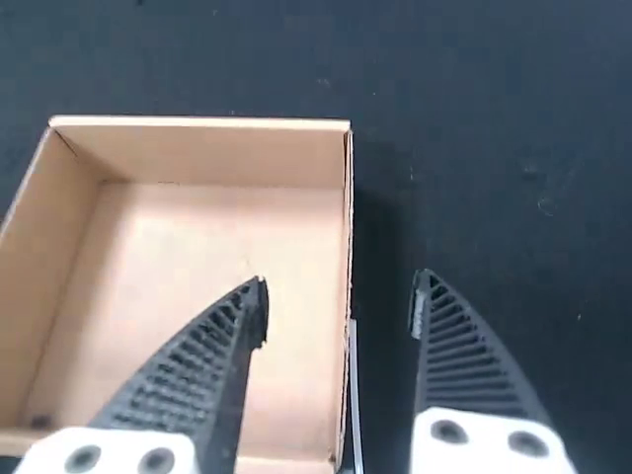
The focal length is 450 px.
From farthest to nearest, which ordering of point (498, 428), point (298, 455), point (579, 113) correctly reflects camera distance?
1. point (579, 113)
2. point (298, 455)
3. point (498, 428)

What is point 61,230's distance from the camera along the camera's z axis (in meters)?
0.24

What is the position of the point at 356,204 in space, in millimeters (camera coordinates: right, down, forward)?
(26, -15, 249)

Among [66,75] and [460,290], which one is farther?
[66,75]

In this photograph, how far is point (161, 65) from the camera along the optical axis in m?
0.31

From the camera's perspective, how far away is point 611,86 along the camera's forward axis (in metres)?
0.27

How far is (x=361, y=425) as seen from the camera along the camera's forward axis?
0.20m

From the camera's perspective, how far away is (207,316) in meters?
0.11

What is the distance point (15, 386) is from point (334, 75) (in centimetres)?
24.7

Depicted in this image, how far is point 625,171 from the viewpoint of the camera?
24.4 centimetres

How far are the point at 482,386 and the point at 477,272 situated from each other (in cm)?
14.6

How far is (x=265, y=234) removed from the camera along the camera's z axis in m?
0.24

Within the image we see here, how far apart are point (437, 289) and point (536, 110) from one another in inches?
7.91

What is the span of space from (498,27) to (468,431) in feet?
0.98

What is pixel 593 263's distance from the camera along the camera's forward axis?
0.22 meters

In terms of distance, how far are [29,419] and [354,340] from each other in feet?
0.52

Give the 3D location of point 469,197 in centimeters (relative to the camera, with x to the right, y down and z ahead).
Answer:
(8.7, -1.8, 24.5)

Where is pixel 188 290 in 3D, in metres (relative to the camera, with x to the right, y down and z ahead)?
(-0.064, 0.031, 0.234)

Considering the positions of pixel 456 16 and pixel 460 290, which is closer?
pixel 460 290

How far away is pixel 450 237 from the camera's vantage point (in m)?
0.23

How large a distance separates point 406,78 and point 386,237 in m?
0.11

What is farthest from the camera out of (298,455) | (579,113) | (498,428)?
(579,113)

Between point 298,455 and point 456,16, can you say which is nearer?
point 298,455
